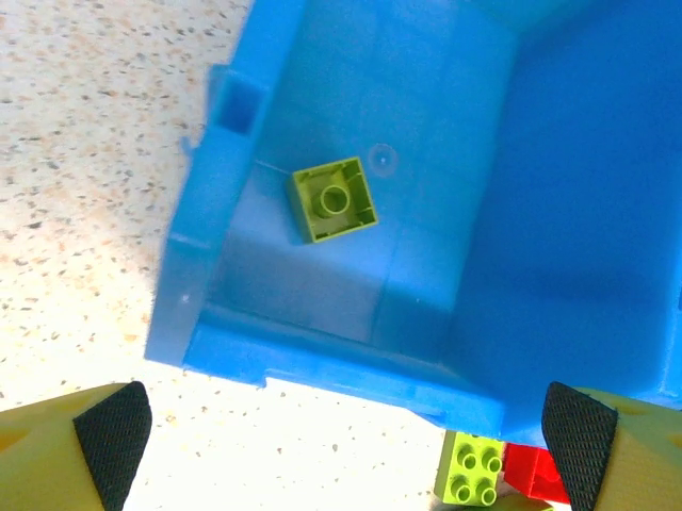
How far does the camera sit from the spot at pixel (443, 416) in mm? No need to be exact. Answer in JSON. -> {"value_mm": 163}
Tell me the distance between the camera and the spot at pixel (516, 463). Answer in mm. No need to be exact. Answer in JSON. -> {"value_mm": 227}
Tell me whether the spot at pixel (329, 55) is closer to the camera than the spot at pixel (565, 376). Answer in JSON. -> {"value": false}
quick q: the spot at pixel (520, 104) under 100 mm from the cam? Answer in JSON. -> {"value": false}
